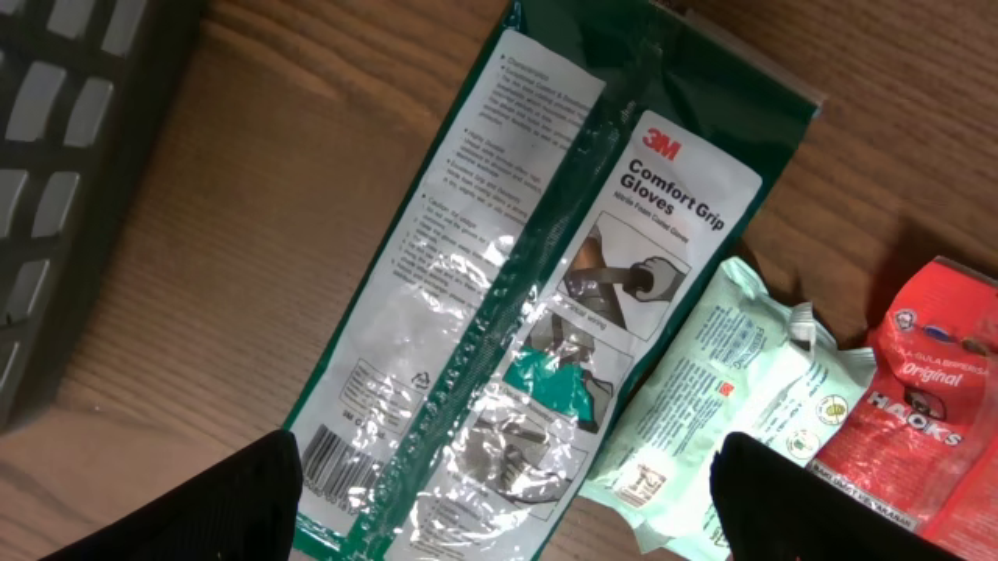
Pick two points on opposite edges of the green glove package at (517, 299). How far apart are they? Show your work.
Actual size ≈ 12.7 cm
Edges: (393, 223), (639, 373)
Size in pixels = sqrt((639 - 393)^2 + (373 - 223)^2) = 288 px
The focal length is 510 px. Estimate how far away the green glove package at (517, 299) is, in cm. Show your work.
Depth = focal length * actual size / size in pixels = 510 * 12.7 / 288 = 22.5 cm
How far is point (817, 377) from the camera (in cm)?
20.9
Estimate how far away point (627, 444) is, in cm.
22.3
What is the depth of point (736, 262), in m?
0.217
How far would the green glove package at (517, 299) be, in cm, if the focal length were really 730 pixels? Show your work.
Depth = focal length * actual size / size in pixels = 730 * 12.7 / 288 = 32.2 cm
